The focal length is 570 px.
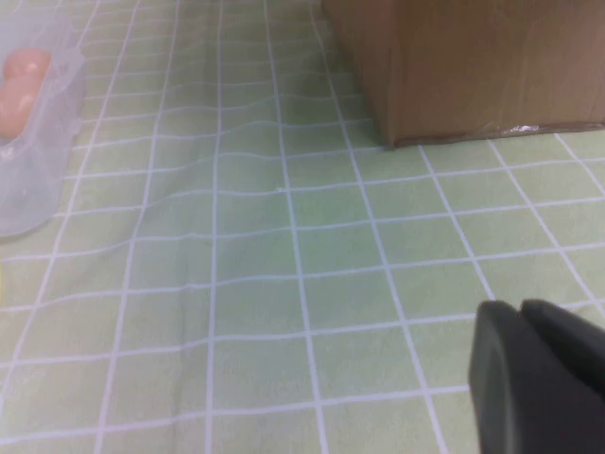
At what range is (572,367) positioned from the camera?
0.09 meters

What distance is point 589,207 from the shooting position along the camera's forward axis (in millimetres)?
345

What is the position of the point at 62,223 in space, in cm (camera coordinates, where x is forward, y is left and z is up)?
(36.5, 14.7, 0.6)

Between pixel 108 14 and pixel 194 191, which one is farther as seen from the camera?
pixel 108 14

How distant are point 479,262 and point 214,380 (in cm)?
15.7

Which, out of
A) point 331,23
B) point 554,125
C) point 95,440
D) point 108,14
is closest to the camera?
point 95,440

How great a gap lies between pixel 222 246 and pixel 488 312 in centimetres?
24.7

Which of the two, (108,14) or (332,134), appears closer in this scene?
(332,134)

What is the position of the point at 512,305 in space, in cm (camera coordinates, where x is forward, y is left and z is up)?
(29.1, -11.0, -3.6)

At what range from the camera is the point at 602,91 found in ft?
1.26

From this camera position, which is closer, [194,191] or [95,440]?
[95,440]

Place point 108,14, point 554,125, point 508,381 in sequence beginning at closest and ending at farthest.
point 508,381
point 554,125
point 108,14

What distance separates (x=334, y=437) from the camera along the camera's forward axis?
243 millimetres

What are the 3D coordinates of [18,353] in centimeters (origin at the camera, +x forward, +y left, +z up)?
(28.9, 13.8, -6.0)

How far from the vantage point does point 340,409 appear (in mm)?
253

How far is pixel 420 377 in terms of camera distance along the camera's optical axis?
0.26 meters

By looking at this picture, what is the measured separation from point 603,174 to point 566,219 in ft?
0.19

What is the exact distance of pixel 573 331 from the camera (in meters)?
0.10

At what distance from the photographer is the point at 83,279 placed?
32.6 cm

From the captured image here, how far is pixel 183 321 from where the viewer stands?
0.30m

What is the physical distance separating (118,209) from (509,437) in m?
0.34

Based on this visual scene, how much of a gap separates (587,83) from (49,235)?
0.36 metres

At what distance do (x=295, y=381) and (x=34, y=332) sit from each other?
0.14 m
